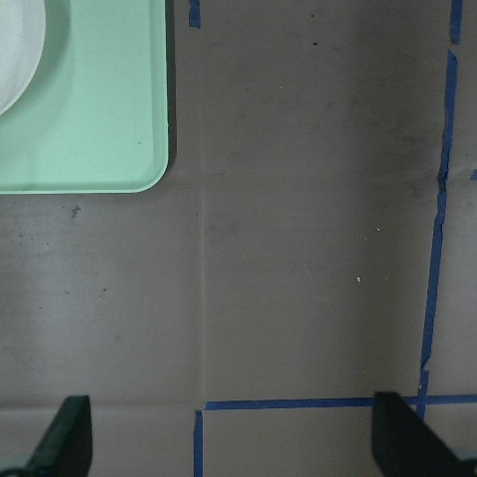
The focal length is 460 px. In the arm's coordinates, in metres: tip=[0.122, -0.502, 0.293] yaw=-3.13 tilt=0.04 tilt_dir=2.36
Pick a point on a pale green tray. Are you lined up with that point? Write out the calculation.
Pale green tray: at (85, 129)
Where the gripper would land: (201, 260)
Gap right in the image ≈ -0.103 m
Gap up in the image ≈ 0.125 m
Image right, in the arm's axes = (cos(yaw), sin(yaw)) = (cos(-3.13), sin(-3.13)) = (-1.000, -0.012)
Image up, in the arm's axes = (-sin(yaw), cos(yaw)) = (0.012, -1.000)
Move = gap right × image right + gap up × image up = -0.103 × (-1.000, -0.012) + 0.125 × (0.012, -1.000) = (0.104, -0.124) m
Goal = tip + move = (0.122, -0.502) + (0.104, -0.124) = (0.226, -0.626) m
Distance to move = √(0.104² + (-0.124)²) = 0.162 m
Lined up (within 0.02 m)? 0.162 ≥ 0.02, so no
